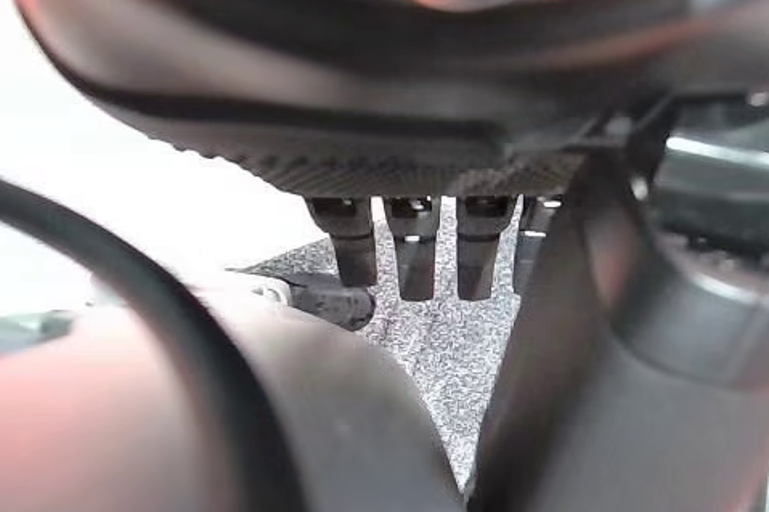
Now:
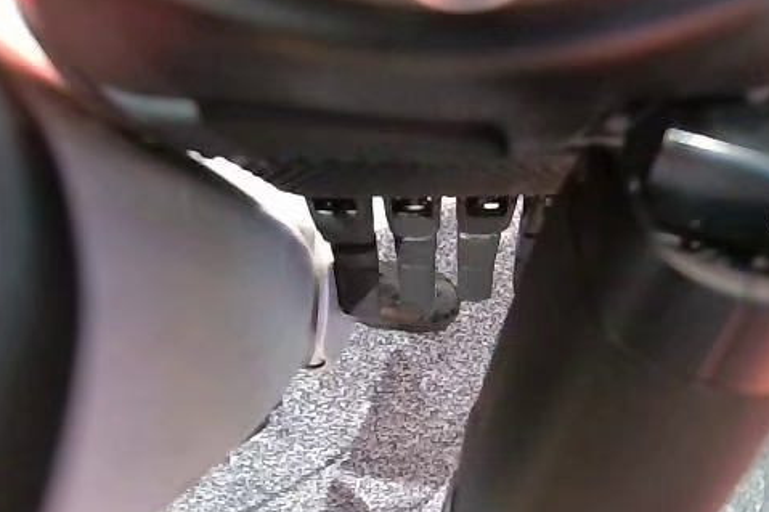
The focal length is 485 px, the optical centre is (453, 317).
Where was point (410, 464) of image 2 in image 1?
hidden
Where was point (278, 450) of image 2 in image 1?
hidden
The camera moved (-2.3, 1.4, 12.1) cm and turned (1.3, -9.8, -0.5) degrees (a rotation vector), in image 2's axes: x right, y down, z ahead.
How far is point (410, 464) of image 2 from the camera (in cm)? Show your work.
In image 1: hidden, so can't triangulate
Depth by eye ~ 51.9 cm
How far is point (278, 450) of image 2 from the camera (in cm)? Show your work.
In image 1: hidden, so can't triangulate
Depth by eye ~ 51.9 cm
